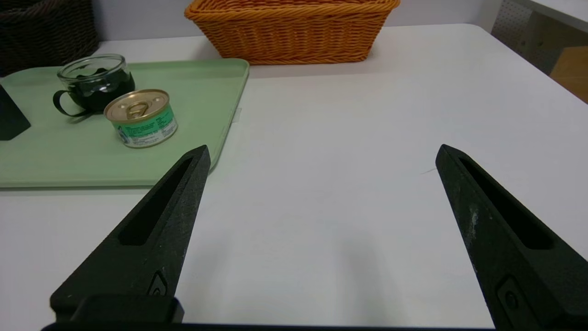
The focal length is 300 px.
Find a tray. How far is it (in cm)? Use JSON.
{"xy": [202, 92], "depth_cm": 39.9}
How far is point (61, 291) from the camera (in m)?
0.06
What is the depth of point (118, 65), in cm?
35.6
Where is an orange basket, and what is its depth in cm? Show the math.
Pixel: (289, 32)
Opposite edges: (202, 32), (379, 32)
Size in pixels = 379 − 202 = 177 px
Physical size ≈ 24.5 cm
Depth = focal length × physical size / size in pixels = 300 × 24.5 / 177 = 41.5 cm
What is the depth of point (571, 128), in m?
0.30
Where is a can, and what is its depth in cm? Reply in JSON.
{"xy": [141, 118], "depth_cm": 29.1}
